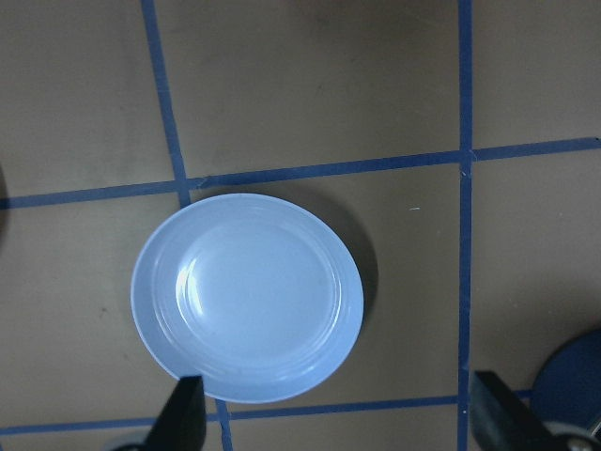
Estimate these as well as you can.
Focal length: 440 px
**Question:** how about point (457,95), is it farther than 10 cm from the camera
Answer yes or no.
**Answer:** Yes.

**Question:** Tell me the distance from the camera to point (454,51). [cm]
**Answer:** Approximately 34 cm.

**Question:** Please tell me the depth of point (290,408) as seen from the camera. [cm]
**Answer:** Approximately 43 cm.

**Question:** Depth reading at point (84,162)? [cm]
**Answer:** Approximately 37 cm.

**Question:** Is point (383,369) less than 50 cm away from where the picture was taken? Answer yes or no.
**Answer:** Yes.

**Question:** what is distance of point (500,117) to the camera
[cm]
**Answer:** Approximately 35 cm.

